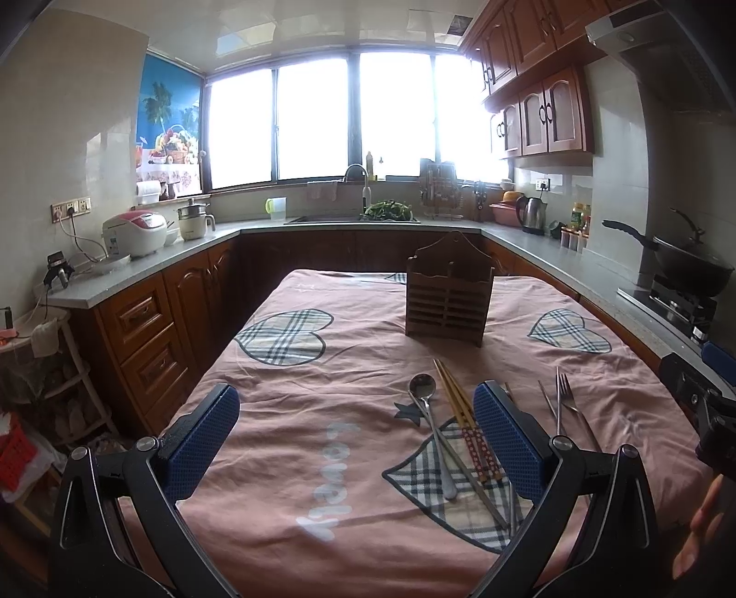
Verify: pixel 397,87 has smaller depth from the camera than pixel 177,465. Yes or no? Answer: No
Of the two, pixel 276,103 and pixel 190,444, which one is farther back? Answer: Pixel 276,103
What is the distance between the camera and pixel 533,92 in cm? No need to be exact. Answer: 98 cm
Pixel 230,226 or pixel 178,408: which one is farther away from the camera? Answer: Pixel 230,226
